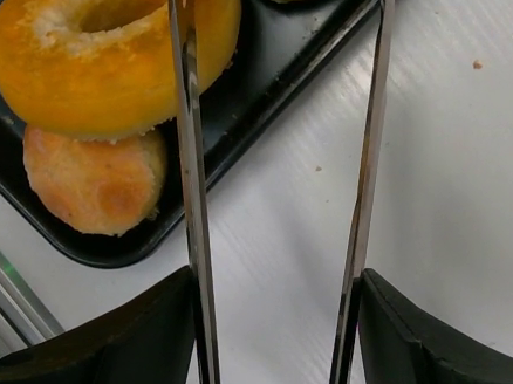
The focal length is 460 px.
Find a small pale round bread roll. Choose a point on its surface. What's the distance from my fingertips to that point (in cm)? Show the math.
Where the fingertips would meet: pixel (276, 277), depth ≈ 14.9 cm
Small pale round bread roll: pixel (101, 186), depth ≈ 19.4 cm
Ahead = object depth - fingertip depth = 19.4 - 14.9 = 4.5 cm
Right of the fingertips ≈ -7.6 cm
Down from the fingertips ≈ -3.2 cm
Distance = √(ahead² + right² + down²) = √(4.5² + (-7.6)² + (-3.2)²) = 9.4 cm
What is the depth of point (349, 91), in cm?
20.1
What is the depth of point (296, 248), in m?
0.220
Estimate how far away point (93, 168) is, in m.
0.191
